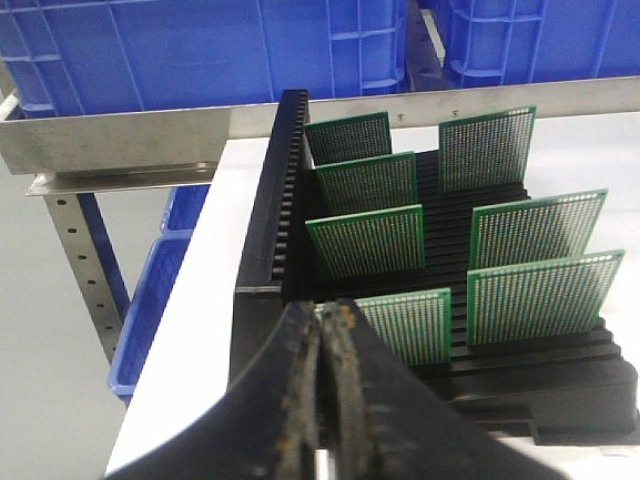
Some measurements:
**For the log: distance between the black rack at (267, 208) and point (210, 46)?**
Estimated: 309mm.

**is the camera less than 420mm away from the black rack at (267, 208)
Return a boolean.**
true

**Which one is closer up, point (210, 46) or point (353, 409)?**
point (353, 409)

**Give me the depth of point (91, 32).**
Estimated at 519mm.

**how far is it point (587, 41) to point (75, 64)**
I get 508mm.

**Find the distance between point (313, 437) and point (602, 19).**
It comes to 557mm.

